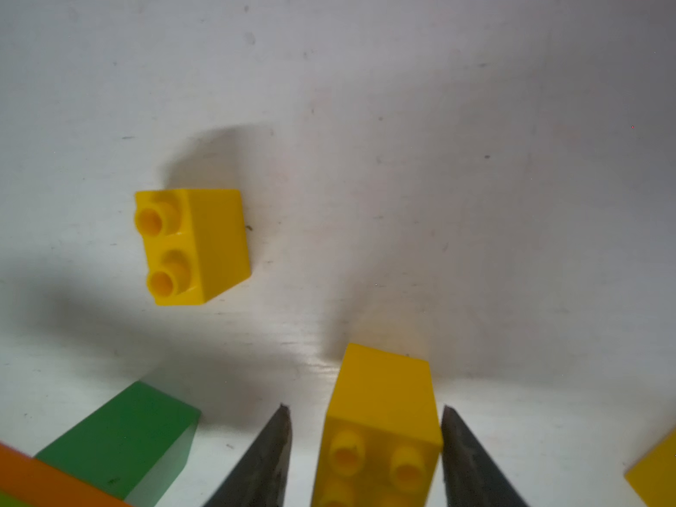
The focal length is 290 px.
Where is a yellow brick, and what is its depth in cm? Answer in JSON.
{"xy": [380, 437], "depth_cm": 7.5}
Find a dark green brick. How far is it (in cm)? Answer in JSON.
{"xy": [123, 450], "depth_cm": 10.5}
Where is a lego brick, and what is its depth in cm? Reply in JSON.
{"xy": [190, 222], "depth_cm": 8.2}
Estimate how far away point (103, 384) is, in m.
0.130
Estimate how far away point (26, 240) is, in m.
0.116
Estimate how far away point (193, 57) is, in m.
0.096
